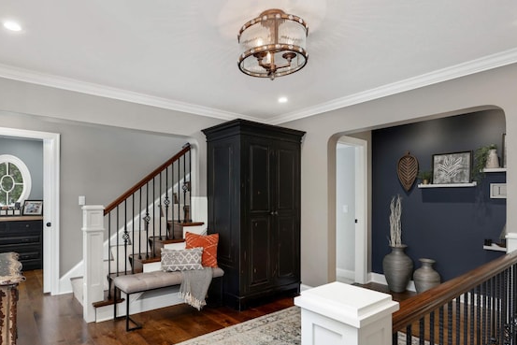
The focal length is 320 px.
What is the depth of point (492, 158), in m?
3.574
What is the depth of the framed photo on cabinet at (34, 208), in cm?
589.5
